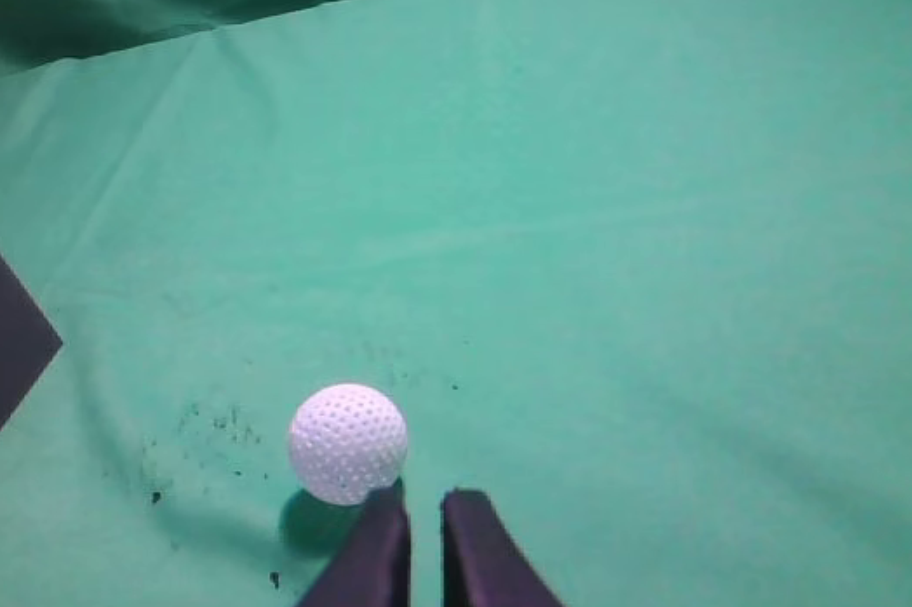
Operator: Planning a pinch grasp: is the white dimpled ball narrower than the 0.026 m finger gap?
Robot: No
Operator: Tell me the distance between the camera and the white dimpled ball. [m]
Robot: Around 0.265 m
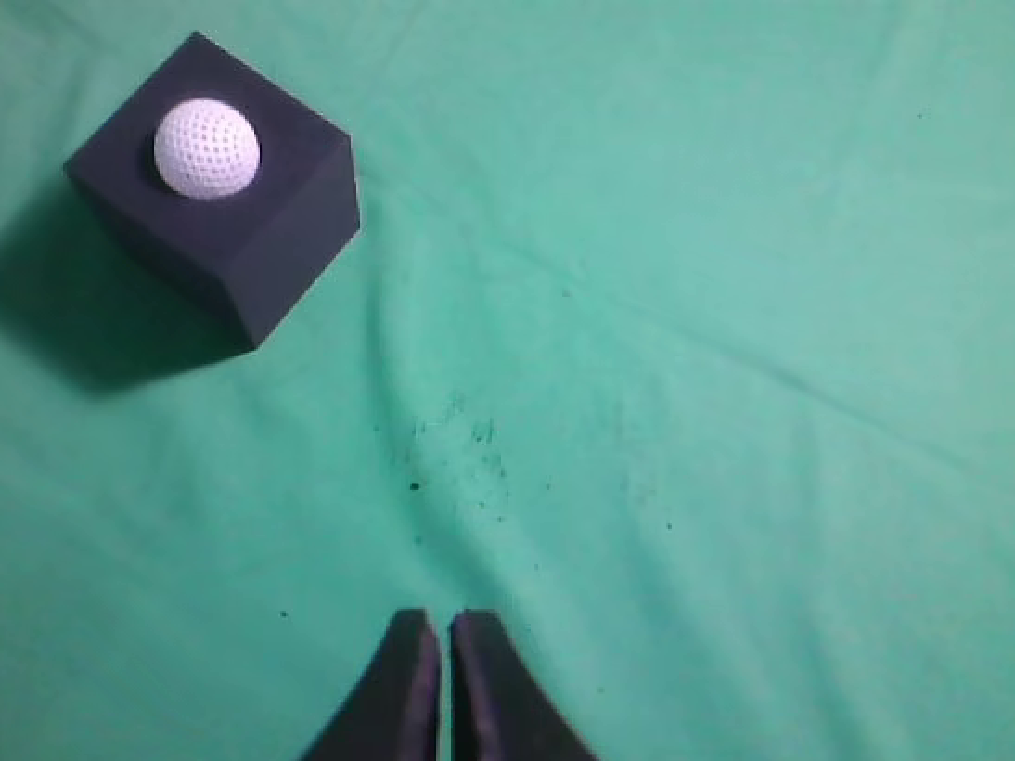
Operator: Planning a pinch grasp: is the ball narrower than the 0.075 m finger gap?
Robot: Yes
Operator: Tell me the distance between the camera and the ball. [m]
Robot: Around 0.345 m
